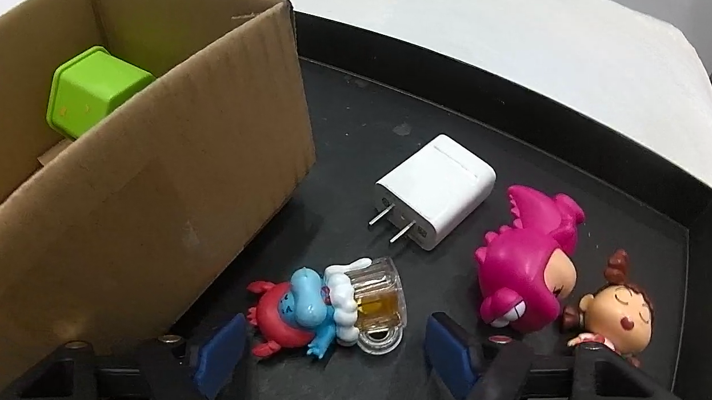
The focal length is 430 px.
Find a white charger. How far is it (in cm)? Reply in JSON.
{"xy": [435, 191], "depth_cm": 19.1}
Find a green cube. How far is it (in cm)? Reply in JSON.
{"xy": [93, 96], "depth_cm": 18.0}
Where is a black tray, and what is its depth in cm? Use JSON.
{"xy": [523, 137], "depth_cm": 23.6}
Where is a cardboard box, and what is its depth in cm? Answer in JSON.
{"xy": [107, 205], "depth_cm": 10.0}
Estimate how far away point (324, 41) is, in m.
0.272
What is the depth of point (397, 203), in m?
0.193
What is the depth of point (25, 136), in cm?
19.5
